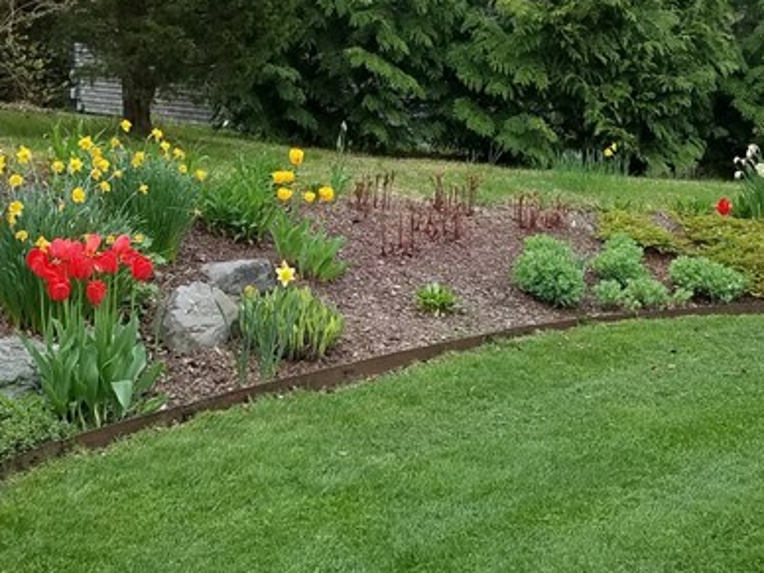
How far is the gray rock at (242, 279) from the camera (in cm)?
590.0
